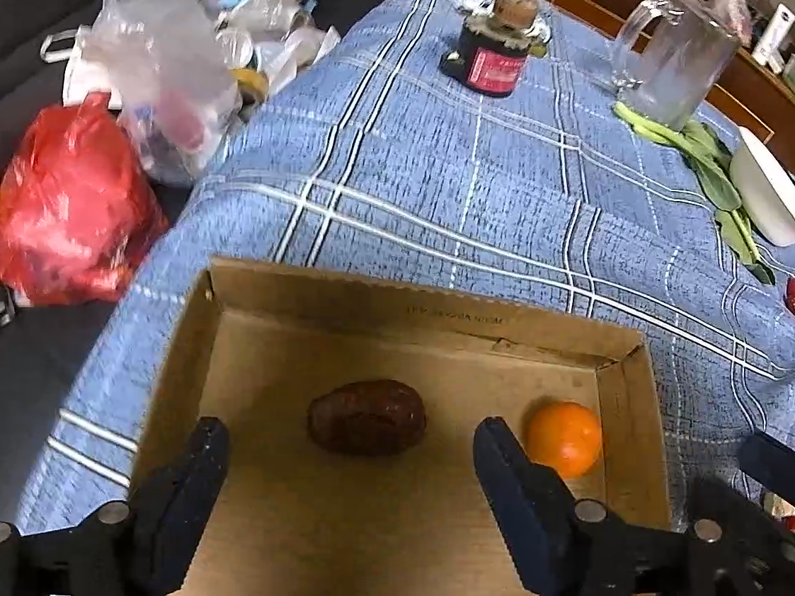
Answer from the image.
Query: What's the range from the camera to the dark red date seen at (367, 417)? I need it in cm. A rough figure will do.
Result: ~15 centimeters
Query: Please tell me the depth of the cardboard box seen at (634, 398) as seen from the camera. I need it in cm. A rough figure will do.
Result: ~18 centimeters
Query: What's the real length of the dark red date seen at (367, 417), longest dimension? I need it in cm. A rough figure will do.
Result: ~4 centimeters
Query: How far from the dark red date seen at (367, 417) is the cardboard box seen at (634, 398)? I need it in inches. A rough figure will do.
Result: ~5 inches
